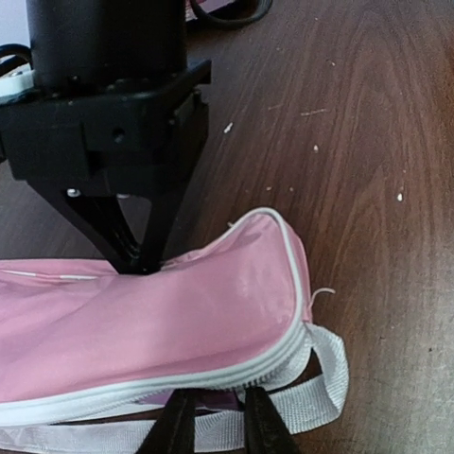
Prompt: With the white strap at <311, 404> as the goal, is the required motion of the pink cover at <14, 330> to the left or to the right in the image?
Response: right

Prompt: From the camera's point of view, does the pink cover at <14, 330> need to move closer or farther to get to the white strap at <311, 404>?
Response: closer

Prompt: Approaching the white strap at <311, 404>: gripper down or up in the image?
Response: down

